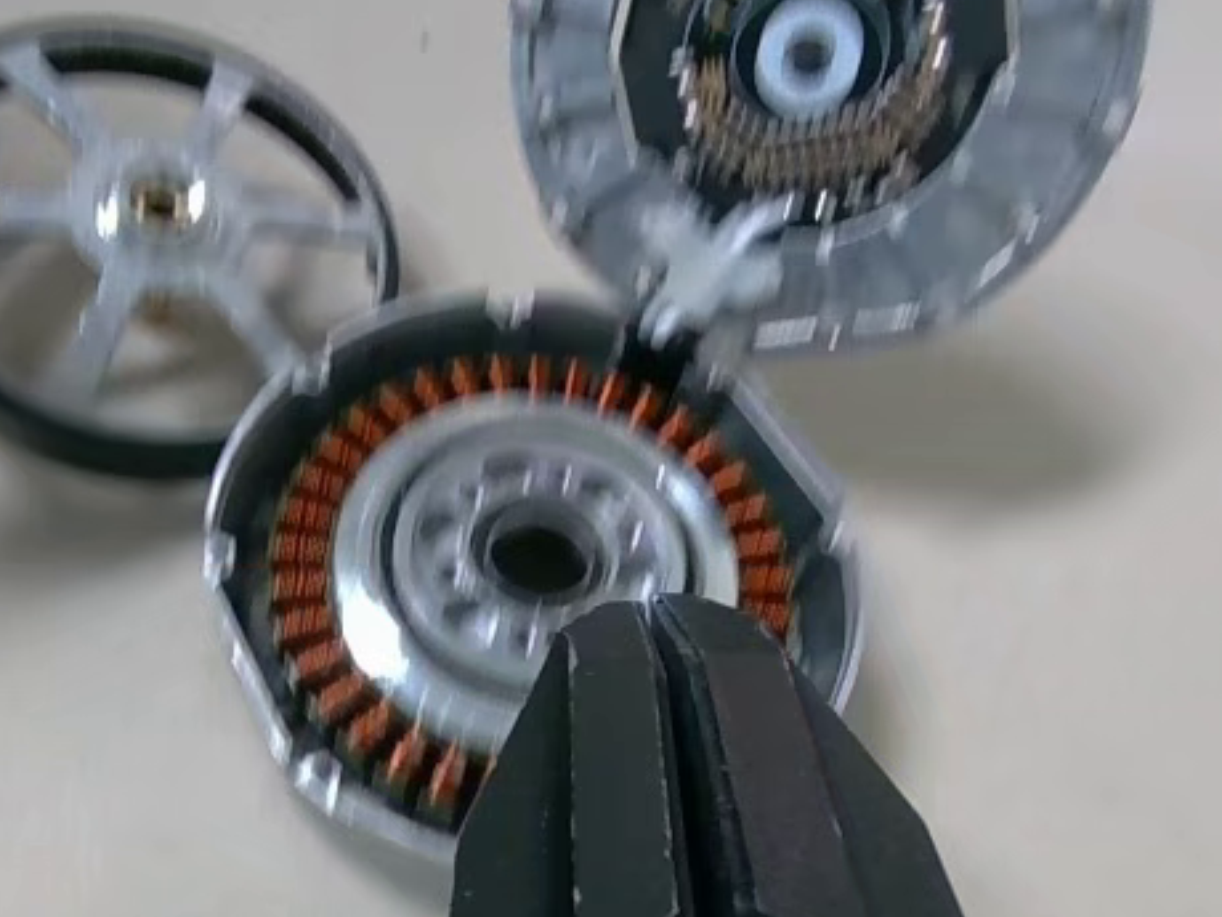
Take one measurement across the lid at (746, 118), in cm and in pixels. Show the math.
Actual span ≈ 9.2 cm
Endpoints: (519, 118), (1130, 118)
Span in pixels = 1130 - 519 = 611 px
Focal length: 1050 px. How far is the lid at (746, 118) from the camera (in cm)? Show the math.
Depth = focal length × actual span / span in pixels = 1050 × 9.2 / 611 = 15.8 cm
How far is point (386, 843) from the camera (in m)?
0.152
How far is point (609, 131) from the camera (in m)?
0.172
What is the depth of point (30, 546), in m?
0.171
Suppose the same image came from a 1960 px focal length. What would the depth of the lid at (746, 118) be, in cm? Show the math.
Depth = focal length × actual span / span in pixels = 1960 × 9.2 / 611 = 29.5 cm
